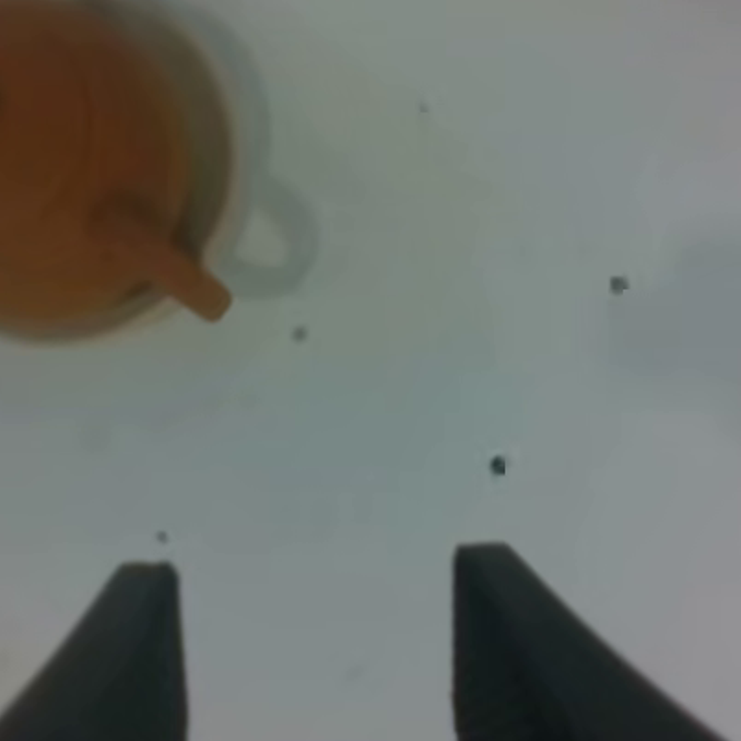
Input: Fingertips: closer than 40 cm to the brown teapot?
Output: Yes.
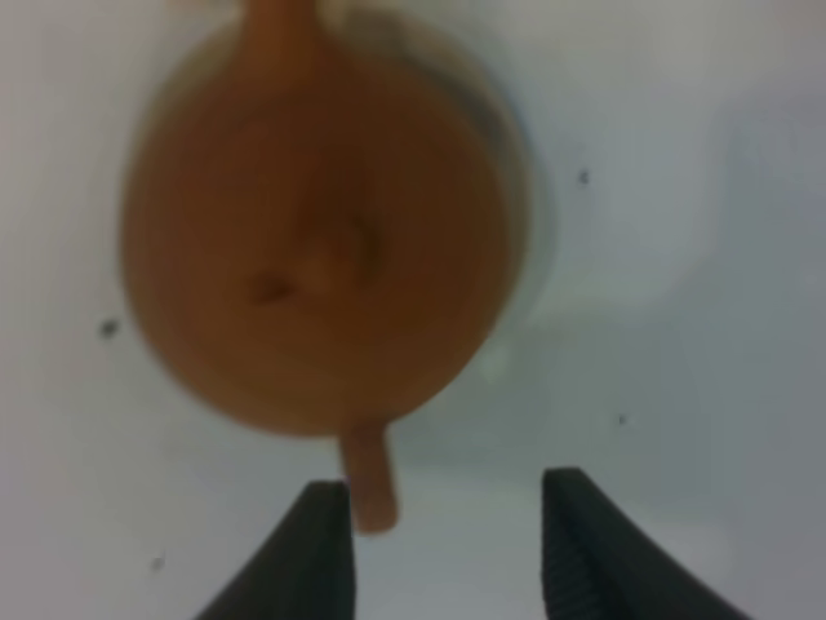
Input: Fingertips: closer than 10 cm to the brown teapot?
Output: Yes.
